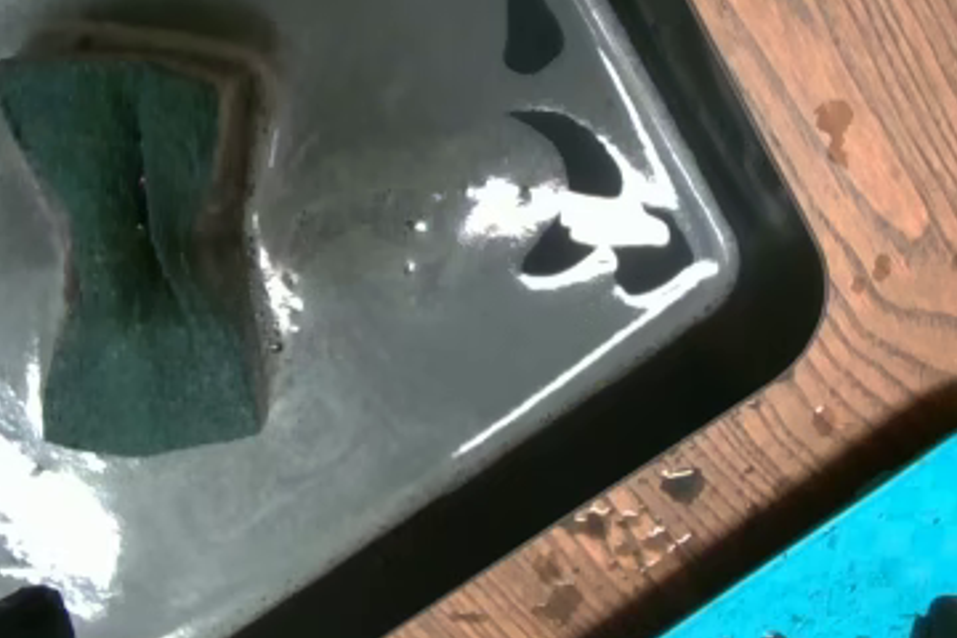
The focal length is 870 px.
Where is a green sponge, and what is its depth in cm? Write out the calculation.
Position in the image: (126, 123)
Endpoints: (115, 58), (171, 450)
Apparent size = √((171 - 115)² + (450 - 58)²) = 396 px
Real size ≈ 8.8 cm
Distance from the camera = focal length · real size / apparent size = 870 · 8.8 / 396 = 19.3 cm
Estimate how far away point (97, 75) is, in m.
0.174
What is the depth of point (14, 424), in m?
0.226
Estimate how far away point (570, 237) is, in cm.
23.4
